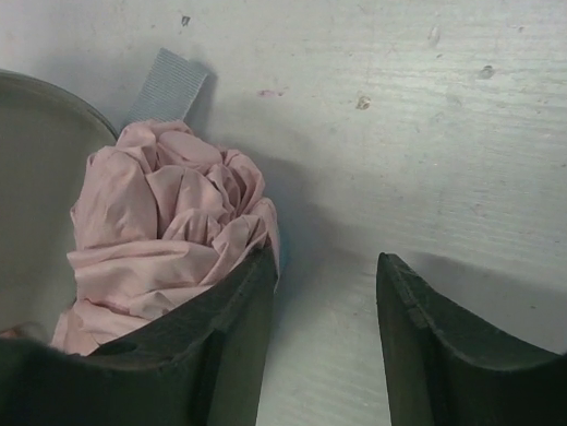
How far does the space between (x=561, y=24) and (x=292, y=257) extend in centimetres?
12.2

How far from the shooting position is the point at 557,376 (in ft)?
0.12

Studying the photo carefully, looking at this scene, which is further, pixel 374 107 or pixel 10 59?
pixel 10 59

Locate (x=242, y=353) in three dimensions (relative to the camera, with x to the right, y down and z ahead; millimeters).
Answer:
(-8, 28, 96)

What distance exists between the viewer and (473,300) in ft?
0.49

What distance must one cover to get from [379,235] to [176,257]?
2.74 inches

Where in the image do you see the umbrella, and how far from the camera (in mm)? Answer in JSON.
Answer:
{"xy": [164, 228], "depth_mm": 162}

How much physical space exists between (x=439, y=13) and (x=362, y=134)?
47 mm

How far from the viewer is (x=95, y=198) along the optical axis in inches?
6.45

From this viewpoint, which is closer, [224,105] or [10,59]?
[224,105]

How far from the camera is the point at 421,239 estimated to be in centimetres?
15.9

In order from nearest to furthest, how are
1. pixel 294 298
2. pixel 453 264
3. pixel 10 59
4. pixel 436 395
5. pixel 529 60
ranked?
pixel 436 395 → pixel 529 60 → pixel 453 264 → pixel 294 298 → pixel 10 59

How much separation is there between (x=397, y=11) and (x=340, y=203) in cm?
7.0

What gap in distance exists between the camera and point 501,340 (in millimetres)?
76

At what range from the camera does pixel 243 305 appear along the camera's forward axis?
0.326 feet

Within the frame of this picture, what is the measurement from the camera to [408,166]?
0.16m

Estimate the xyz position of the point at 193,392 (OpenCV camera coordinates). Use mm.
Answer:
(-12, 24, 65)

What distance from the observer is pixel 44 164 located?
198 mm
